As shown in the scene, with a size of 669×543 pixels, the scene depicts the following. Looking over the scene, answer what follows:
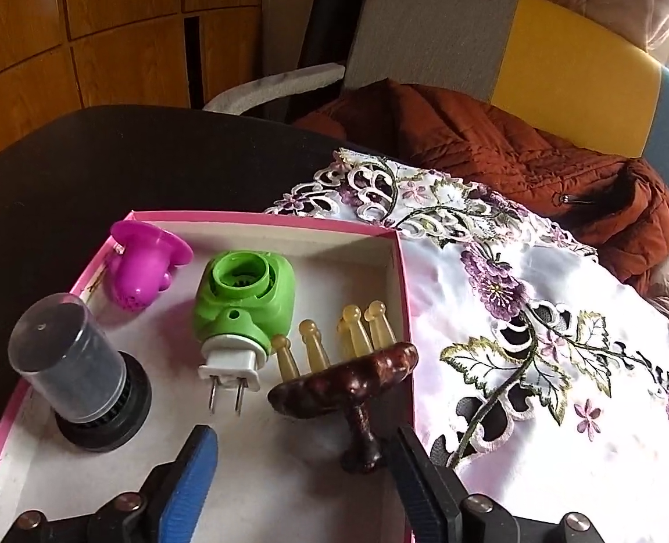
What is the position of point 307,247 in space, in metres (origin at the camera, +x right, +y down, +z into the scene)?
(-0.017, -0.016, 0.237)

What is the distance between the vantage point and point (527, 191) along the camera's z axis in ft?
1.558

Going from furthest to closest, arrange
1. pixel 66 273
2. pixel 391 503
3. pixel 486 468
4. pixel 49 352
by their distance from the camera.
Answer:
pixel 66 273 → pixel 486 468 → pixel 391 503 → pixel 49 352

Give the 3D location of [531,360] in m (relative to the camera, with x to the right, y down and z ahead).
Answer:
(0.132, 0.052, 0.205)

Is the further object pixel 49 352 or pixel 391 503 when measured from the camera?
pixel 391 503

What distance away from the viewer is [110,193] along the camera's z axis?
0.995 feet

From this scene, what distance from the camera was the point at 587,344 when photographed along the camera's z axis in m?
0.222

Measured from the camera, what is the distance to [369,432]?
13.6 cm

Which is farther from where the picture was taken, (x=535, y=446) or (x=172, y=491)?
(x=535, y=446)

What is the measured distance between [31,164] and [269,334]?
1.704 ft

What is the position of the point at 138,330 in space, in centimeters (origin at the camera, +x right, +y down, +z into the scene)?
(-11.5, 3.1, 18.5)

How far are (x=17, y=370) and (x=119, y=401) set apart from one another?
0.055 metres

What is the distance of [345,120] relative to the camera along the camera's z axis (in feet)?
2.272

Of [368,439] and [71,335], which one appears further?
[368,439]

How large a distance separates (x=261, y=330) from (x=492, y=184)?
437 millimetres

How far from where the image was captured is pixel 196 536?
0.362 ft

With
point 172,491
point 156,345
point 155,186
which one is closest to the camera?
point 172,491

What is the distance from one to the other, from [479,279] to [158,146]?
0.384 m

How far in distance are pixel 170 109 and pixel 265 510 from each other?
0.579 meters

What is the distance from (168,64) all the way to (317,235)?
3.348 ft

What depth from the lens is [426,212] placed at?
302 mm

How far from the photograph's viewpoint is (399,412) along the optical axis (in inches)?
5.67

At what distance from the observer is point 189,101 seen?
1.034m
